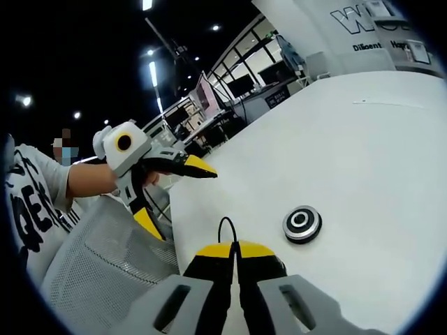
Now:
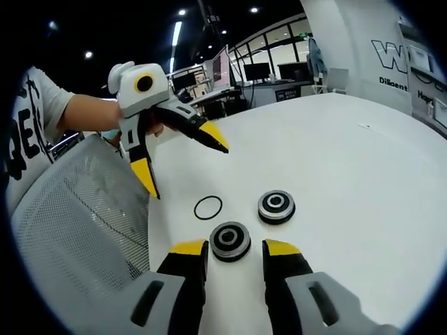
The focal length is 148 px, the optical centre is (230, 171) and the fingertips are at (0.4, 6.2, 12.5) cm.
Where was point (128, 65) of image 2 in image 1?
[106, 130]
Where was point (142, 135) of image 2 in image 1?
[139, 187]
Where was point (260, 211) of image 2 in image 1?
[286, 233]
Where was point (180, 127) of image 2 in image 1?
[170, 169]
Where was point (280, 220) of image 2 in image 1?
[309, 238]
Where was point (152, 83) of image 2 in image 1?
[131, 140]
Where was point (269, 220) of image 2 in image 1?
[298, 240]
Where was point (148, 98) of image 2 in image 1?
[132, 154]
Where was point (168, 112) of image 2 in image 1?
[155, 159]
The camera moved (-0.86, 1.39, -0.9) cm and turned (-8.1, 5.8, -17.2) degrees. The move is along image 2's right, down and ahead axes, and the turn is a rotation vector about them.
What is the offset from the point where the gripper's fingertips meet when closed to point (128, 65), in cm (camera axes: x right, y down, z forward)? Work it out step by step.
In image 1: (106, 130)
Lens distortion: too large to triangulate
Estimated depth ≈ 13.4 cm
Right of the camera ≈ -14.6 cm
Down from the camera ≈ -15.3 cm
From the fingertips = (right, down, depth) - fingertips = (-14.6, -15.3, 13.4) - (0.4, 6.2, 12.5) = (-15.0, -21.5, 0.9) cm
Between the fingers? no
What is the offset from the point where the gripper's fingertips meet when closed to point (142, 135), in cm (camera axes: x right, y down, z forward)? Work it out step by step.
In image 1: (139, 187)
Lens distortion: too large to triangulate
Estimated depth ≈ 17.5 cm
Right of the camera ≈ -12.0 cm
Down from the camera ≈ -5.0 cm
From the fingertips = (right, down, depth) - fingertips = (-12.0, -5.0, 17.5) - (0.4, 6.2, 12.5) = (-12.4, -11.2, 5.0) cm
Between the fingers? no
